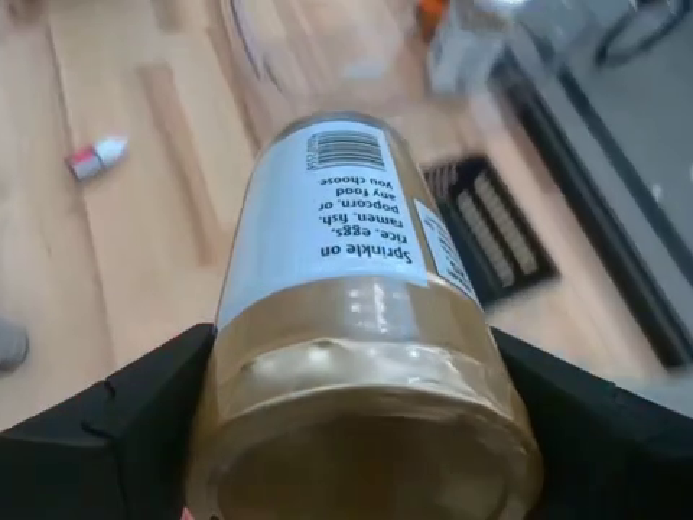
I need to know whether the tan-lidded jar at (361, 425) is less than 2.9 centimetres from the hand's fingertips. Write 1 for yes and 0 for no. 0
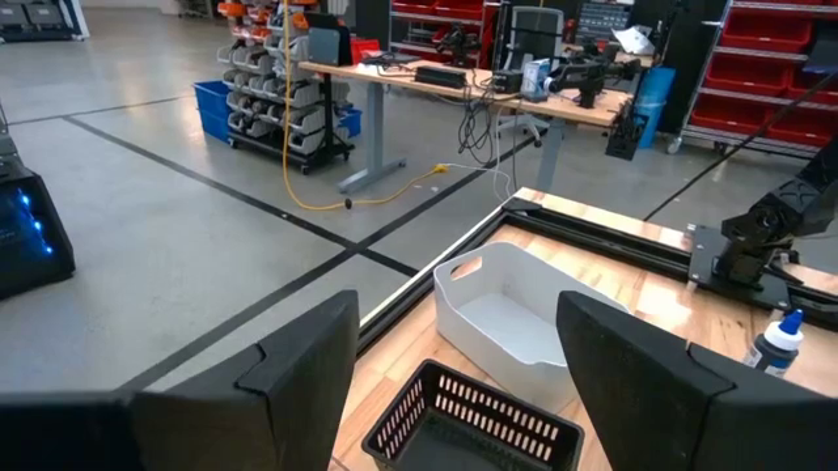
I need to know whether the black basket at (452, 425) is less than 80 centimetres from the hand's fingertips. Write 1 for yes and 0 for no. 1
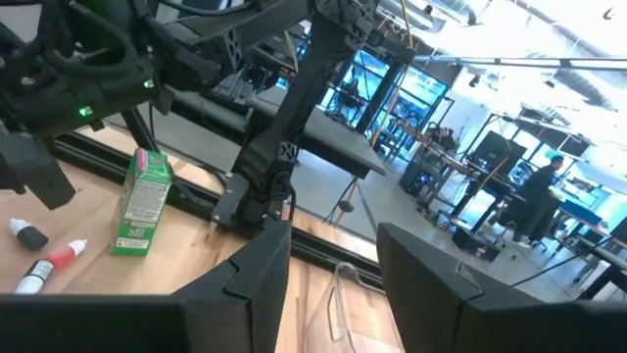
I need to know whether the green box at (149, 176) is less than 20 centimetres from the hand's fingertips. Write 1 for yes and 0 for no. 0
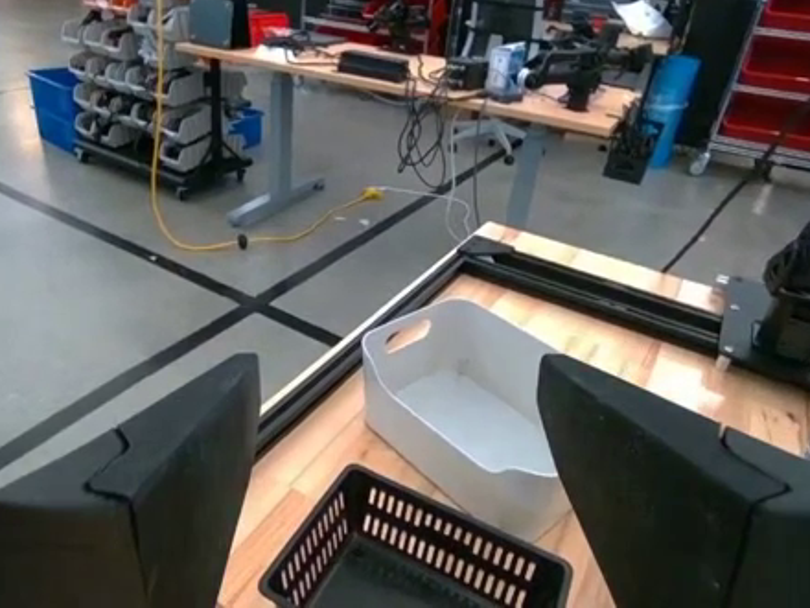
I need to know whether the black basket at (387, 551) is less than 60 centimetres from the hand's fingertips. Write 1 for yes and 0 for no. 1
